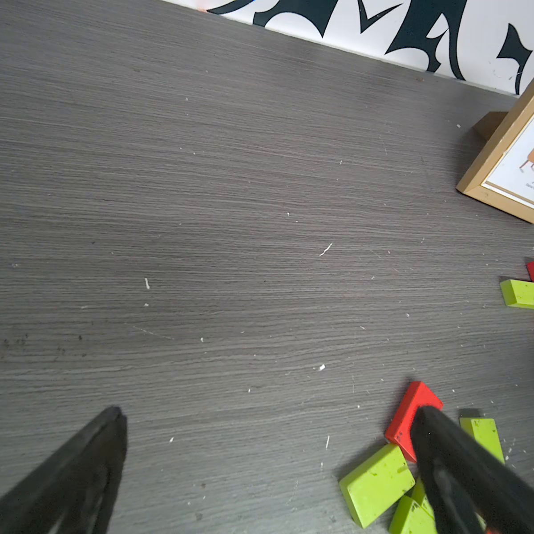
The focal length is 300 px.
longest side of the lime green block at (373, 486) (inches): 2.4
